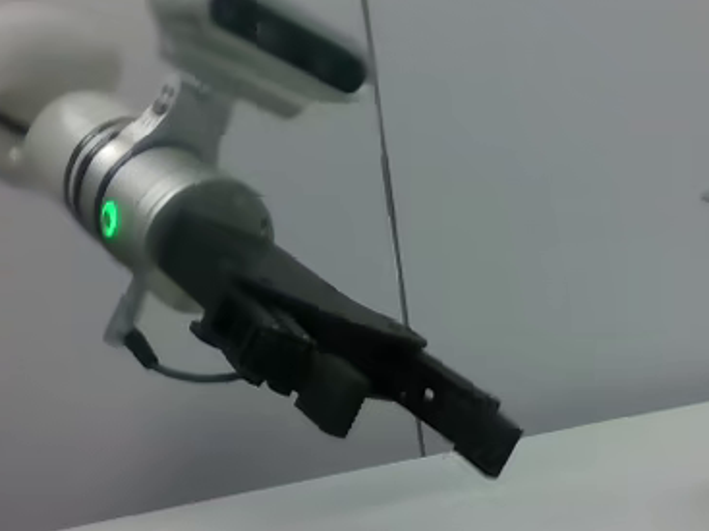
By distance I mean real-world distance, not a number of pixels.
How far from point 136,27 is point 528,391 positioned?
40.0cm

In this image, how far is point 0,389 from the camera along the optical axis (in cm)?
88.4

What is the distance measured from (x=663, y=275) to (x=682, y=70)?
154 mm

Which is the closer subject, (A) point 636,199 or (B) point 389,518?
(B) point 389,518

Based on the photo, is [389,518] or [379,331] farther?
[389,518]

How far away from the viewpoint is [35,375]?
0.884 m

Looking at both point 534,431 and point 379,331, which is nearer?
point 379,331

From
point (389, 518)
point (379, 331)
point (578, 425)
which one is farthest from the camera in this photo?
point (578, 425)

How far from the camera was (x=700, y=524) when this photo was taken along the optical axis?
2.093 ft

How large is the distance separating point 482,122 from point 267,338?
18.63 inches

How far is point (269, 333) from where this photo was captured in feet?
1.417

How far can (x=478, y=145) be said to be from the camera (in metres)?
0.871

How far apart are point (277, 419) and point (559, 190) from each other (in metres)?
0.278

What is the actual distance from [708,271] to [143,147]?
0.527 m

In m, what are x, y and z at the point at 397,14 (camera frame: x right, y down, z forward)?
(0.031, -0.182, 0.853)

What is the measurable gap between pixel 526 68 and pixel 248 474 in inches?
14.68

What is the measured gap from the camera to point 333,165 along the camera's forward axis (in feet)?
2.855

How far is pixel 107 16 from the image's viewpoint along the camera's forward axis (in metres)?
0.845

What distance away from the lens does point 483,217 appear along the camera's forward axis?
88.1 cm

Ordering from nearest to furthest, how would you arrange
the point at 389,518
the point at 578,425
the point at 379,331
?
1. the point at 379,331
2. the point at 389,518
3. the point at 578,425

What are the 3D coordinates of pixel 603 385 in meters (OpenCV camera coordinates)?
(0.195, 0.094, 0.907)

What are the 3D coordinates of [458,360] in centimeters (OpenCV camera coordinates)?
(8.1, 7.3, 90.0)

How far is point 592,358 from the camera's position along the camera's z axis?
903 millimetres
